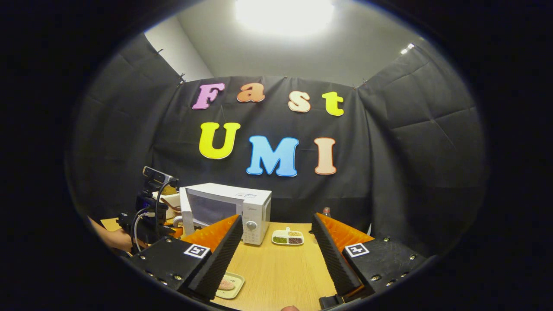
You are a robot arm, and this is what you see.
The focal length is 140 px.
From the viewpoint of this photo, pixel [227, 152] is 0.943 meters away.
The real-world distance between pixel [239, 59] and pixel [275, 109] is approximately 1.922 meters.
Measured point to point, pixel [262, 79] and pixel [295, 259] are 1.426 meters apart.
